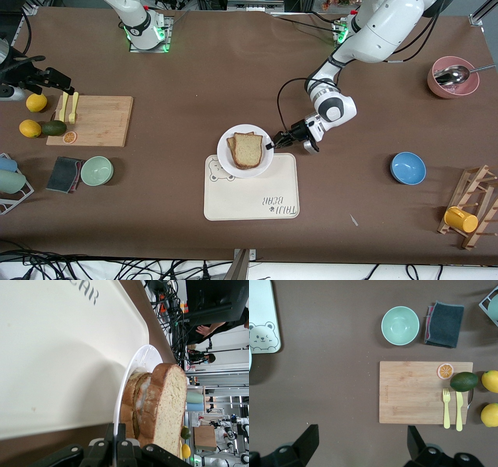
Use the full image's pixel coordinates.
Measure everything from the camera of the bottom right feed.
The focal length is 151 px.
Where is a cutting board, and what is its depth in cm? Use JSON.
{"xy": [424, 393], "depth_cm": 55.0}
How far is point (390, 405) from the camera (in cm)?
56.5
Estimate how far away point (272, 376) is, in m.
0.579
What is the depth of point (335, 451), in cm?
62.4
